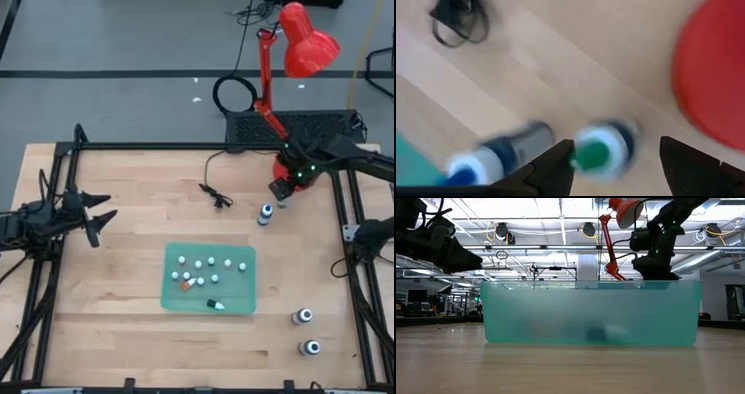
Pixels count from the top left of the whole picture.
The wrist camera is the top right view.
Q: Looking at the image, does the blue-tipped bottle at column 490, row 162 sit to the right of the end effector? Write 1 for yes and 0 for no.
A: 0
